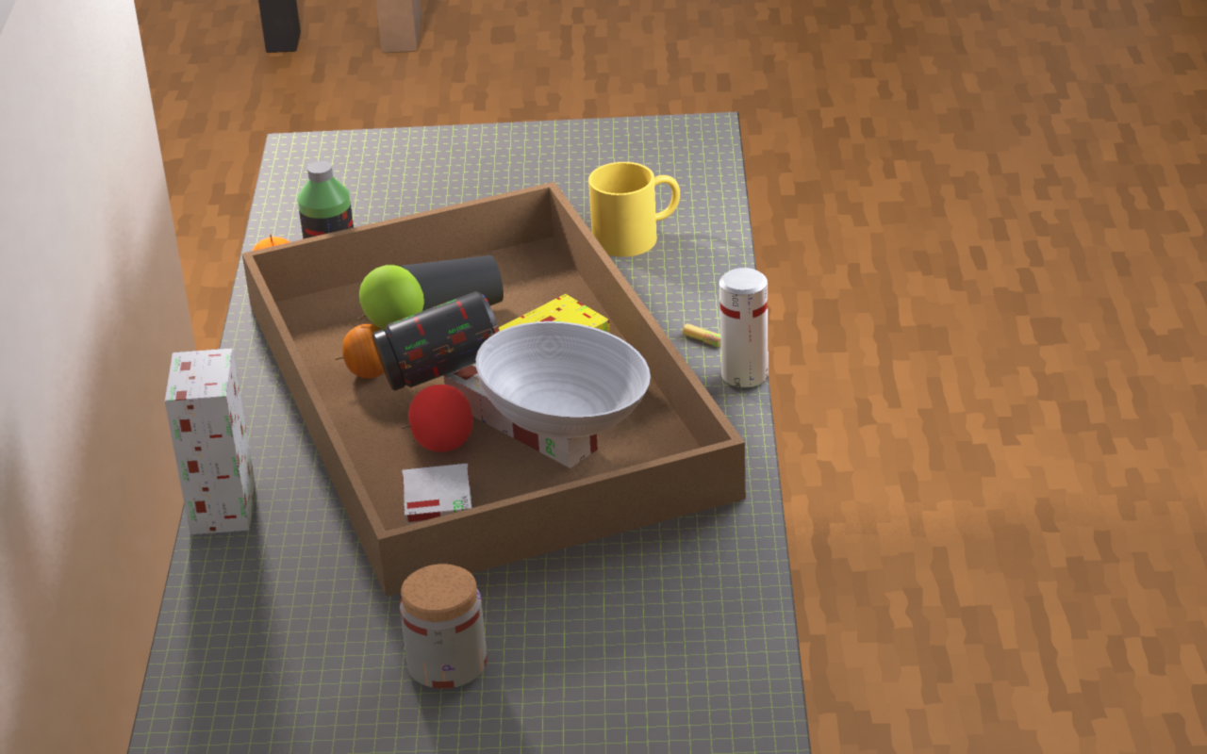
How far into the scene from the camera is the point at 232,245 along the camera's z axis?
415.4 cm

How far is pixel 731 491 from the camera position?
249.5 cm

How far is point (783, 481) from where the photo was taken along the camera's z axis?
351.6 cm

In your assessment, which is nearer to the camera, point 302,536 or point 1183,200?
point 302,536

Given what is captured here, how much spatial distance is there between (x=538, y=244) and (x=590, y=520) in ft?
1.959

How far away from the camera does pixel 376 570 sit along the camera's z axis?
242.1cm

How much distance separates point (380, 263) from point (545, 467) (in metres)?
0.456

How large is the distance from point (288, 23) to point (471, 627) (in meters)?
2.700

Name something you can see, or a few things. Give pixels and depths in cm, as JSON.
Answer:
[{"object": "battery", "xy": [702, 335], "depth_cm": 274.8}, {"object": "box", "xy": [210, 441], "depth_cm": 243.6}]

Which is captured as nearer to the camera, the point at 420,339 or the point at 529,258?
the point at 420,339

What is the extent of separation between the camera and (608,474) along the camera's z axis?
243.1cm

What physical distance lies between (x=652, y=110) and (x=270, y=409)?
6.363 ft

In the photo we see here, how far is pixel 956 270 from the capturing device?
397.0 cm

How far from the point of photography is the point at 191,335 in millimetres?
3420

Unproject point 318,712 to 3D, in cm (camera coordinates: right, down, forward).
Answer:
(-27.5, 32.3, 226.7)

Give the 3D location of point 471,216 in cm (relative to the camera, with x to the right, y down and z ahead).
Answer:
(-16.4, -19.9, 290.4)

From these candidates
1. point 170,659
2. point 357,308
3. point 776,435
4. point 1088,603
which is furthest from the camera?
point 776,435

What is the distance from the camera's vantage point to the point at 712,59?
464.8 cm
